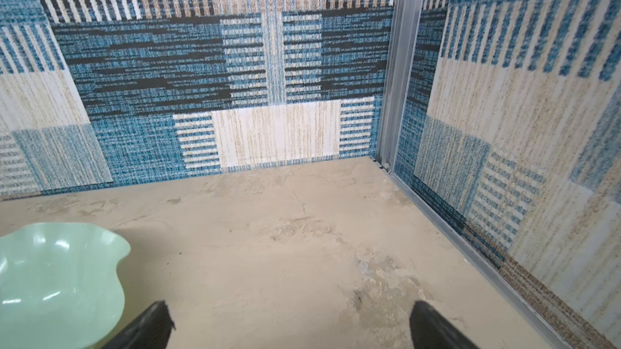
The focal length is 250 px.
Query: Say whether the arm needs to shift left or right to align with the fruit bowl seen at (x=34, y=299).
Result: left
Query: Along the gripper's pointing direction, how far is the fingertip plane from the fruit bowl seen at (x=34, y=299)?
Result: 11.2 centimetres
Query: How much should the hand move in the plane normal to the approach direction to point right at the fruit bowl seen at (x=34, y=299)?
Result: left 25.7 centimetres and down 12.9 centimetres
